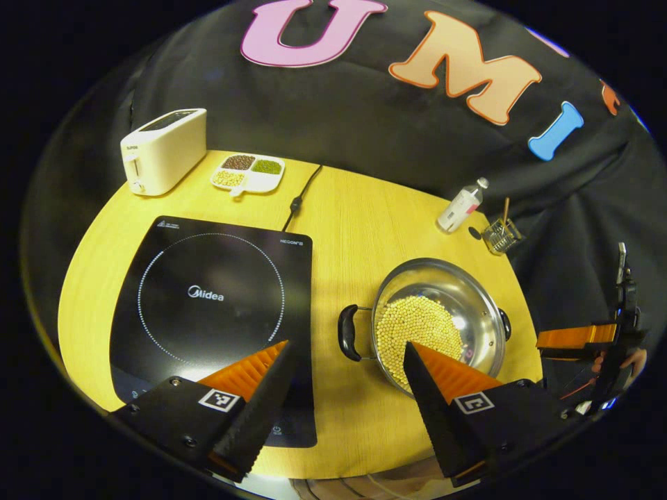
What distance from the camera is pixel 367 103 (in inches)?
15.58

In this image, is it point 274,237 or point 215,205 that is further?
point 215,205

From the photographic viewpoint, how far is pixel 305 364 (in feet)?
0.729

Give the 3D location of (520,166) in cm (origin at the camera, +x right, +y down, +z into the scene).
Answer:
(56.0, -30.0, 45.2)

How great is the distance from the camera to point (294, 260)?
30.9cm

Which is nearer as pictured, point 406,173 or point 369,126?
point 369,126

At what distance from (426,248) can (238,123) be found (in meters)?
0.583

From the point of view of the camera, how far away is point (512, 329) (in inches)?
14.79

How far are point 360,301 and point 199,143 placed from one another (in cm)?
54.1

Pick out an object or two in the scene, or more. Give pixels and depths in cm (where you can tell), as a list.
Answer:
- glass holder [504,236]
- small bottle [461,206]: 44.5 cm
- toaster [163,149]
- cooktop [212,312]: 22.5 cm

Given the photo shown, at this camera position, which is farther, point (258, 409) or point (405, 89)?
point (405, 89)

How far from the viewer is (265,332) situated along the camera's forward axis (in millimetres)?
232

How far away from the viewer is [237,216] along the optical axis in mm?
385

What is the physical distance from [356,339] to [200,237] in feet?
0.917

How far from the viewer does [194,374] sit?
0.556 ft

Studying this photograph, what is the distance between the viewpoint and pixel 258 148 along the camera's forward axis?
1.688 feet

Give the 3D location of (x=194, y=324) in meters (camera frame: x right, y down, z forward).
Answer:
(-0.162, 0.096, 0.207)

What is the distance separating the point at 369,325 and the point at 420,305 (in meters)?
0.103
